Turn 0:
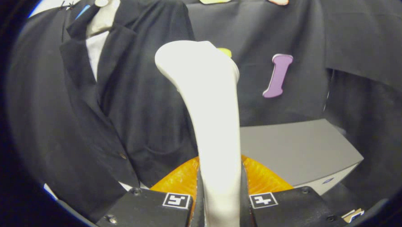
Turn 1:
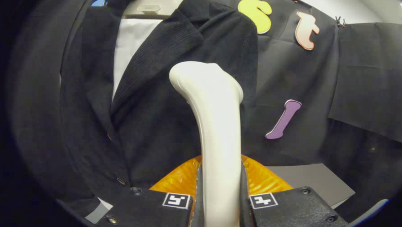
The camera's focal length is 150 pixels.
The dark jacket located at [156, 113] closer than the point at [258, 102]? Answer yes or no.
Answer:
Yes
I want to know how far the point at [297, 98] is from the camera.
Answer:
About 68.1 cm from the camera.
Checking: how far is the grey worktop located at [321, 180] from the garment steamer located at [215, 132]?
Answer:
I get 60.6 cm.
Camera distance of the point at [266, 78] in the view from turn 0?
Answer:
About 71.3 cm from the camera.
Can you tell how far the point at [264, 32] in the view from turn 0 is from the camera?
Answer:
Around 57.3 cm.
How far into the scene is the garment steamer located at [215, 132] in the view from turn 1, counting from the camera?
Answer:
Around 11.4 cm.
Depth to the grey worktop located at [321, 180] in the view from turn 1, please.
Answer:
It's 38.4 cm away.
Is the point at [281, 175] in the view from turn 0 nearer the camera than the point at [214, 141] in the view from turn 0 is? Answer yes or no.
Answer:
No
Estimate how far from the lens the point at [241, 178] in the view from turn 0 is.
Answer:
Looks like 10.0 cm.
